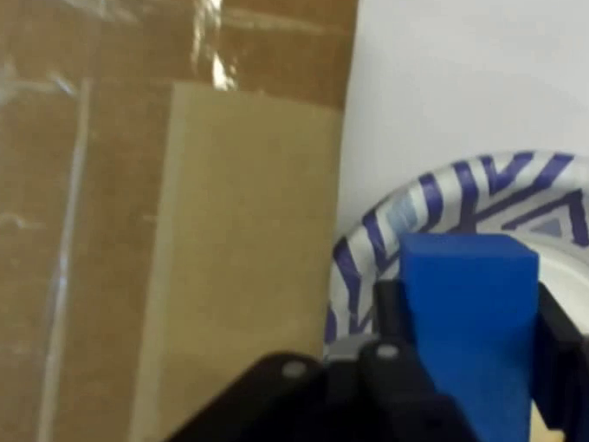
Any idea how far the block at <474, 319> is from the surface at <64, 55>? Tell me briefly. ~0.120 meters
Any idea how far the surface at <365, 89> is from the surface at <237, 383>? Tell me briefly. ~0.144 meters
Any idea how far the surface at <127, 355> is from the surface at <148, 351>? Tell me briefly. ~0.006 meters
Any idea how far the surface at <462, 101> is from the surface at <313, 29>? Tell me briefly. ~0.086 meters
Between the surface at <237, 383> and the block at <474, 319>, which is further from where the shot was taken? Tell me briefly. The block at <474, 319> sits farther back.
How far off is the surface at <148, 351> from whoever took this picture? Tell me briefly. It's roughly 0.158 meters from the lens.
